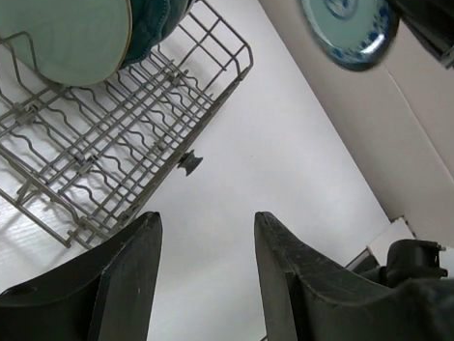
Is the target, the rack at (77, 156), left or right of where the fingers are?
left
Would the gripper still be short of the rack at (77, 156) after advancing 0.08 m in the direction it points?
yep
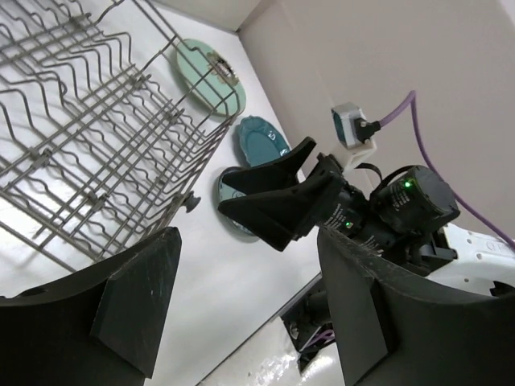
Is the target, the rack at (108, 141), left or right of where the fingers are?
left
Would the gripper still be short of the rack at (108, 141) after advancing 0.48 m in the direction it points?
nope
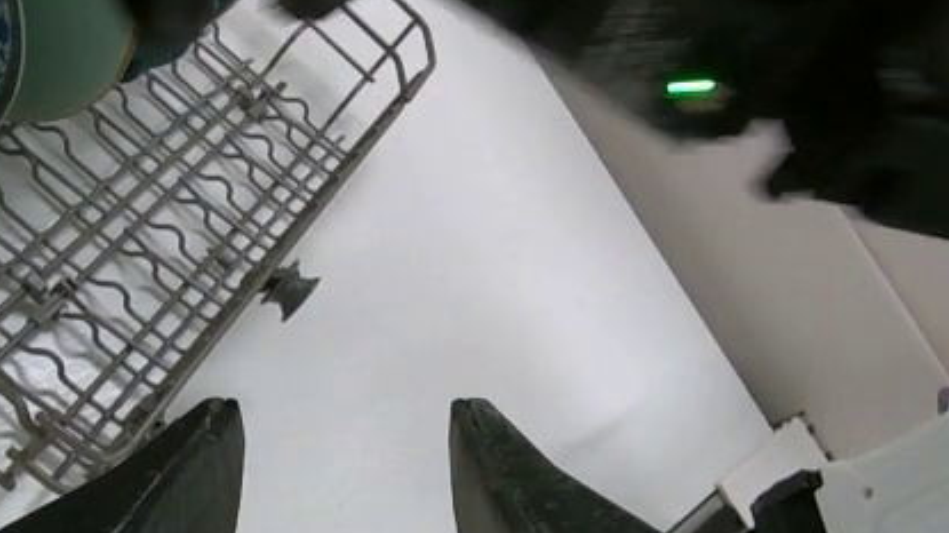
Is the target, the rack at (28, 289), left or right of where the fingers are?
left
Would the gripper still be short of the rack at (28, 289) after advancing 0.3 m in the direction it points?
nope
